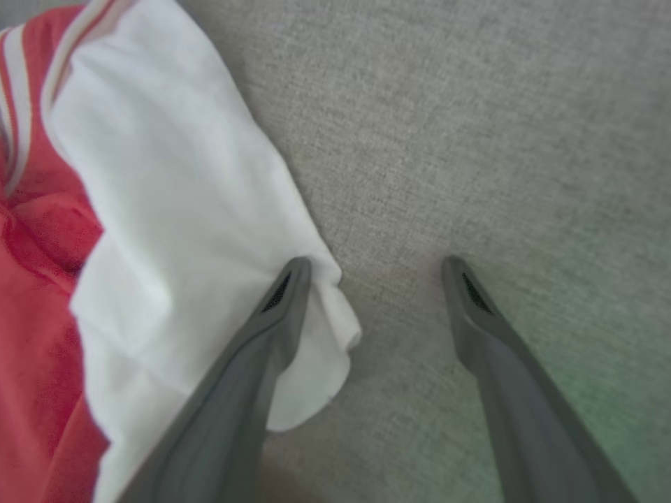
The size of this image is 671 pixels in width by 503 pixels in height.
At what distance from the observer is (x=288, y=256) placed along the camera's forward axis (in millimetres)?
103

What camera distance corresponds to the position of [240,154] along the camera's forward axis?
9.9cm

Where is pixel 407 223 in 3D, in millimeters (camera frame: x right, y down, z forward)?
(20, -8, 93)

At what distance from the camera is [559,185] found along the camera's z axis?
0.080 metres

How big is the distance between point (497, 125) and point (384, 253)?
0.149 feet

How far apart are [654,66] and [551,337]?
7.2cm

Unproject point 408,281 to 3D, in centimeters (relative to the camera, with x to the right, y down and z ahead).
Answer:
(2.0, 0.8, 9.4)

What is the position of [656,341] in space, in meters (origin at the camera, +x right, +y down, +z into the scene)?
(0.078, 0.022, 0.074)

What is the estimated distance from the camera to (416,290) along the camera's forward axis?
9.3 centimetres

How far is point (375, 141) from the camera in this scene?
9.5cm

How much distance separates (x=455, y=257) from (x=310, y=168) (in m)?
0.049

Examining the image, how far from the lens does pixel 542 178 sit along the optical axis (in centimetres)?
8.1

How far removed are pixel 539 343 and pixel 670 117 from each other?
2.52 inches

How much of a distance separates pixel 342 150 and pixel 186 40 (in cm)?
5.6

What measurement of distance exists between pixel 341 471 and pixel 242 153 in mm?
100

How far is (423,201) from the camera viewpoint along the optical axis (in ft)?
0.301

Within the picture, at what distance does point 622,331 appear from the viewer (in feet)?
0.250

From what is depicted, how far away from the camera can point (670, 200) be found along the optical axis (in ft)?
0.236
